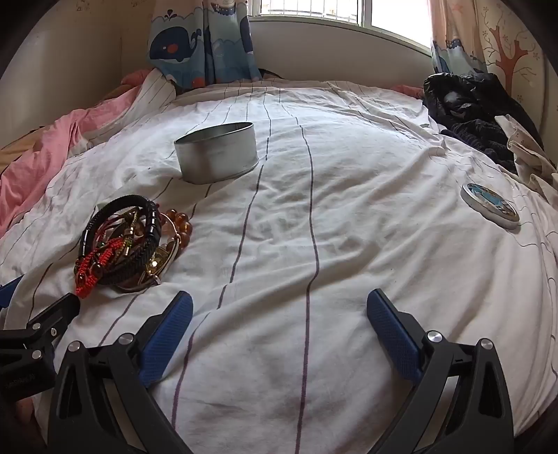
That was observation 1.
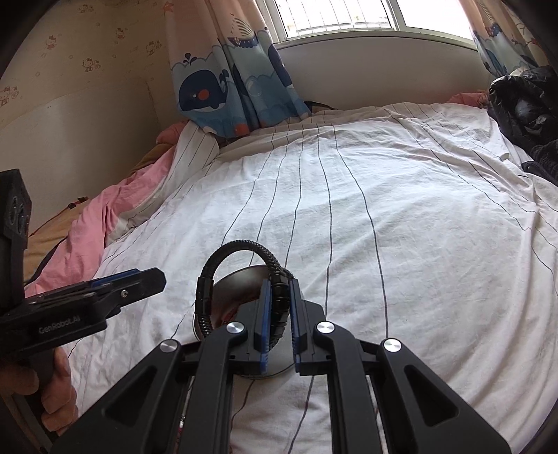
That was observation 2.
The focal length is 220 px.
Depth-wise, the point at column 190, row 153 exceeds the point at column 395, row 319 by 54 cm.
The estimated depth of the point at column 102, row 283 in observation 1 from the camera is 10 cm.
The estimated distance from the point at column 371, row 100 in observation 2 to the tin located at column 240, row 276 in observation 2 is 97 cm.
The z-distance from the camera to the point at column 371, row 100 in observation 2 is 76 cm.
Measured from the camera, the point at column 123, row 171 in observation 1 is 23 cm away.
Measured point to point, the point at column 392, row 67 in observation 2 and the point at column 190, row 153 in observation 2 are 94 cm apart.
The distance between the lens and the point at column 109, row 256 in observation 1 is 11 cm.
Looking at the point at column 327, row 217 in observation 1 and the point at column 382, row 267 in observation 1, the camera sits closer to the point at column 382, row 267 in observation 1.
